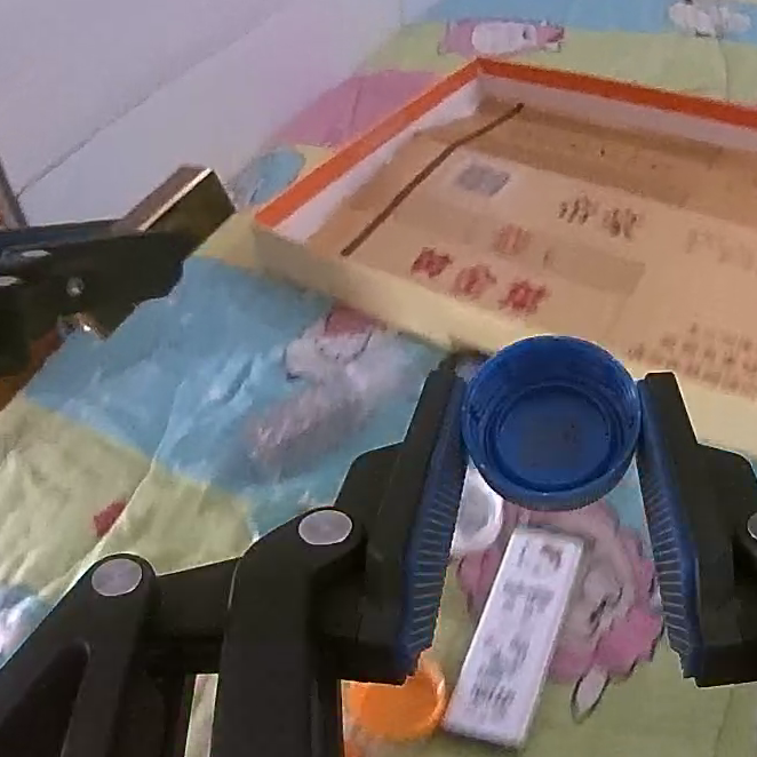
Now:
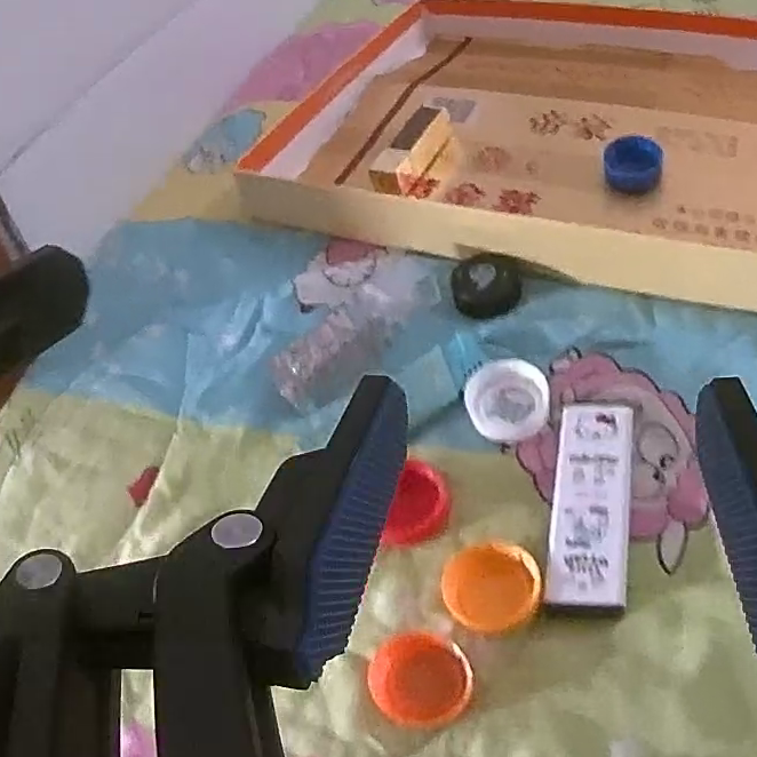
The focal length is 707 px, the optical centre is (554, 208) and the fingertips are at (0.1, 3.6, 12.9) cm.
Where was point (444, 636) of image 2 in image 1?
[346, 730]
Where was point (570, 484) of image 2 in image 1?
[498, 612]
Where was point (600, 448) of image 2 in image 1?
[539, 580]
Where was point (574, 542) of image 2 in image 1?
[487, 672]
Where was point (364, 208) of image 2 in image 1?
[364, 283]
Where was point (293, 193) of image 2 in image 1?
[300, 256]
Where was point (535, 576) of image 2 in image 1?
[440, 697]
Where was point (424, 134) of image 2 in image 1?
[450, 204]
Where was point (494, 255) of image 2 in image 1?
[483, 353]
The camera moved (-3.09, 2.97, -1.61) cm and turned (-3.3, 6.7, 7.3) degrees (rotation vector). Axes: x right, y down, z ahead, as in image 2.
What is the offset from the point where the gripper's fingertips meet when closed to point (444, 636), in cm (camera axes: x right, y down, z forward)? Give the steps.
Match in image 1: (346, 730)
Lens distortion: too large to triangulate
Depth ~ 18.8 cm
Right of the camera ~ -3.4 cm
Down from the camera ~ 13.2 cm
Offset = (right, down, depth) - fingertips = (-3.4, 13.2, 18.8) - (0.1, 3.6, 12.9) = (-3.5, 9.6, 5.9) cm
Is that point where the fingertips would close? no
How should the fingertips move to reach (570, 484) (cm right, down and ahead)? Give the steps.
Match in image 1: (498, 612)
Lens distortion: significant, but it mostly cancels in the depth
Corrected for the turn = (498, 612) rotated by (3.3, -6.7, -7.3) degrees = (466, 573)
Shift in x = 466 - 570 = -104 px
Pixels from centre = 466 - 554 = -88 px
Depth = (focal length * move right - pixels from centre * move ahead) / shift = (707 * (-3.09) - (-88) * (-1.61)) / (-104) = (-2184.63 - 141.68) / (-104) = -2326.31 / (-104) = 22.4 cm
Right of the camera ~ 0.5 cm
Down from the camera ~ 9.2 cm
Offset = (right, down, depth) - fingertips = (0.5, 9.2, 22.4) - (0.1, 3.6, 12.9) = (0.4, 5.6, 9.5) cm
Is that point where the fingertips would close? no
